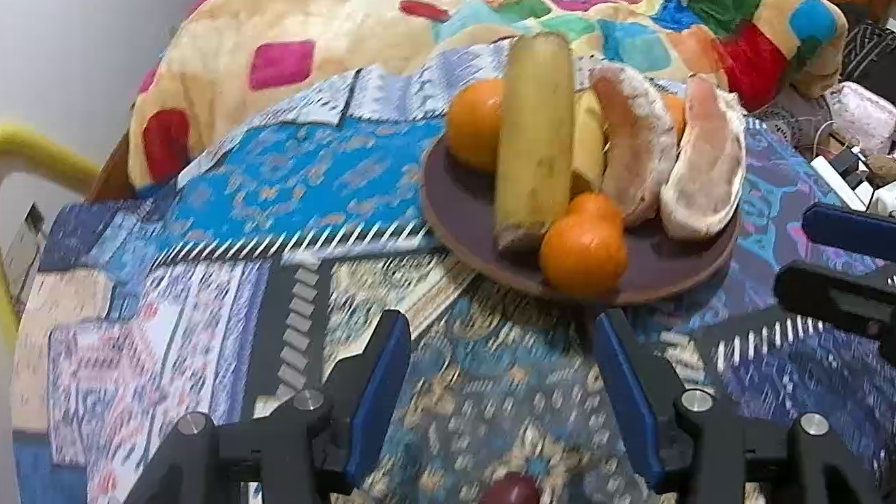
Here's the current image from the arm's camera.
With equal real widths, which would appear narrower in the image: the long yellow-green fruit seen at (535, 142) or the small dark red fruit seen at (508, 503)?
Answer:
the long yellow-green fruit
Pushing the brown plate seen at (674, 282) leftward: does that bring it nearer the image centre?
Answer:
yes
